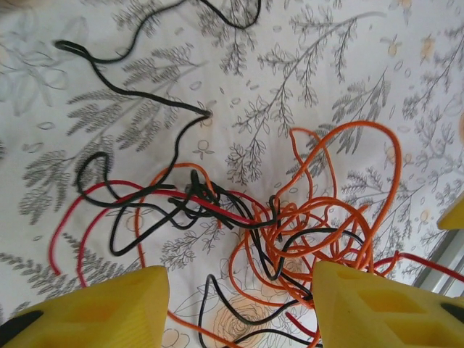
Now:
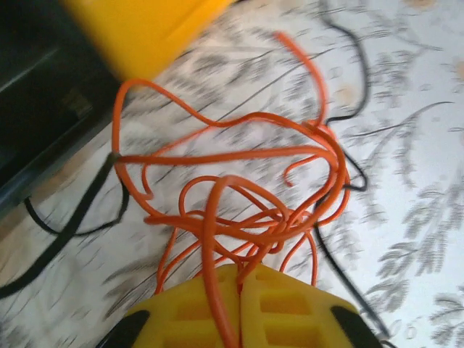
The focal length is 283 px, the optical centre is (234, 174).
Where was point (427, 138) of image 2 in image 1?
[361, 41]
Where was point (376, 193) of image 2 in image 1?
[312, 78]
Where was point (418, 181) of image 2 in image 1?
[348, 77]
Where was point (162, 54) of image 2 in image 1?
out of view
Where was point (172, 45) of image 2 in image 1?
out of view
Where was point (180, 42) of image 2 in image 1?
out of view
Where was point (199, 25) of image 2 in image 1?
out of view
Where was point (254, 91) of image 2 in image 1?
out of view
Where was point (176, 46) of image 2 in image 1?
out of view
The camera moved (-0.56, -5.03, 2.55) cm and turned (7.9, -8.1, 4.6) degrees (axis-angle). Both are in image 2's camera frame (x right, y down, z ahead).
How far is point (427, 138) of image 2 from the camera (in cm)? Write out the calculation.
Match in image 1: (361, 41)
Lens distortion: small
Corrected for the turn = (361, 41) rotated by (-7.9, 8.1, -4.6) degrees = (393, 67)
Disparity in y = 67 - 138 = -71 px
Pixels from centre = 67 - 174 = -107 px
Depth = (focal length * move down - pixels from centre * move ahead) / disparity = (283 * (-5.03) - (-107) * 2.55) / (-71) = (-1423.49 - (-272.85)) / (-71) = -1150.64 / (-71) = 16.2 cm
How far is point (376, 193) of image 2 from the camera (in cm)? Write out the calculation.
Match in image 1: (312, 78)
Lens distortion: small
Corrected for the turn = (312, 78) rotated by (-7.9, 8.1, -4.6) degrees = (346, 109)
Disparity in y = 109 - 193 = -84 px
Pixels from centre = 109 - 174 = -65 px
Depth = (focal length * move down - pixels from centre * move ahead) / disparity = (283 * (-5.03) - (-65) * 2.55) / (-84) = (-1423.49 - (-165.75)) / (-84) = -1257.74 / (-84) = 15.0 cm
